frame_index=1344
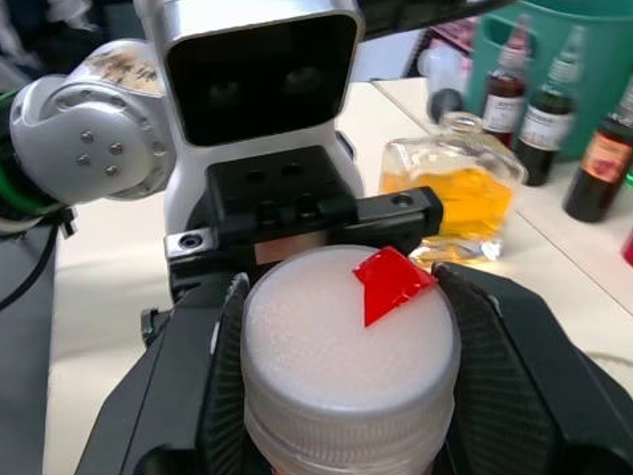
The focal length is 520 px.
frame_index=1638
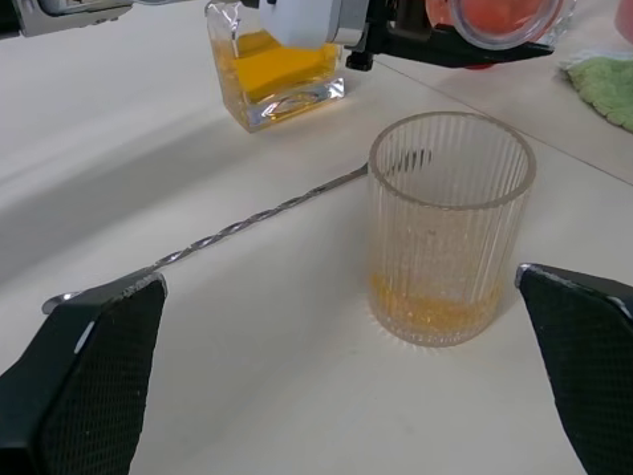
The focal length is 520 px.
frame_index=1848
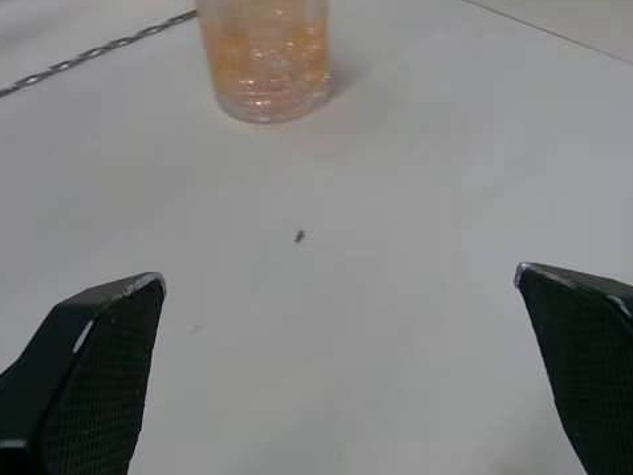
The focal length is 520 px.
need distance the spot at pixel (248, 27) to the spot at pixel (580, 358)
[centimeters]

22.4 centimetres

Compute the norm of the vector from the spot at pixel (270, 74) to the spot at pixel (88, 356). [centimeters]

23.0 centimetres

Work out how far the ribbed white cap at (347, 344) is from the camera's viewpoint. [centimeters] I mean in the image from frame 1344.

8.3 centimetres

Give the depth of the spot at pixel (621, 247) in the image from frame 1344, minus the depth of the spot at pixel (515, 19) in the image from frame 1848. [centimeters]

9.7 centimetres

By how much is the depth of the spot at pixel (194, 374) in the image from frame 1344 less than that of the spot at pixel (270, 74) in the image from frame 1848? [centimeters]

20.8 centimetres

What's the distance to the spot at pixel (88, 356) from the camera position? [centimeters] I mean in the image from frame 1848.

6.5 centimetres

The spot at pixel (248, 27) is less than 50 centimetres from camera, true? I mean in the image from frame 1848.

yes

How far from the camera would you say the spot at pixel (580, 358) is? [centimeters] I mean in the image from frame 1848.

8.3 centimetres

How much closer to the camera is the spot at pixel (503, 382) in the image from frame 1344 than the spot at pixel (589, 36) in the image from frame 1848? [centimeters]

26.1 centimetres

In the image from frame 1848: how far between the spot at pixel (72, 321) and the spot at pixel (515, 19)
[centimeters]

36.0 centimetres

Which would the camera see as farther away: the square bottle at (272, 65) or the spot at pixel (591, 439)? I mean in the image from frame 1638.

the square bottle at (272, 65)

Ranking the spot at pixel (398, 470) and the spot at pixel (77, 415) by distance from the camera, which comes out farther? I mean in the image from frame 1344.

the spot at pixel (77, 415)

